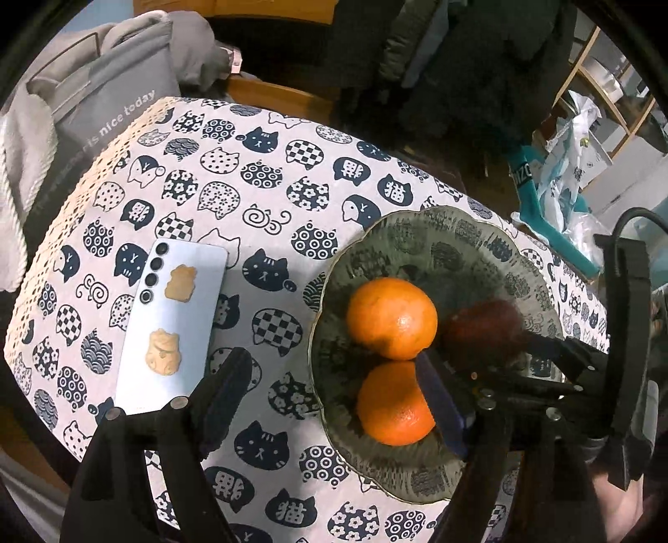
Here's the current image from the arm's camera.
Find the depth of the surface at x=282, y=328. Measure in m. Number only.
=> 0.200
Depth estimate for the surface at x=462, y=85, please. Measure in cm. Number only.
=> 29.3
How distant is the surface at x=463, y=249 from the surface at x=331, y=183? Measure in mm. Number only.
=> 158
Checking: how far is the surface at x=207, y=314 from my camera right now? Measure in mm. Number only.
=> 179
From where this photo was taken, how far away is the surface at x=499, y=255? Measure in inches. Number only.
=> 9.8
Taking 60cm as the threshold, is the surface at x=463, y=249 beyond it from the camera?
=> no
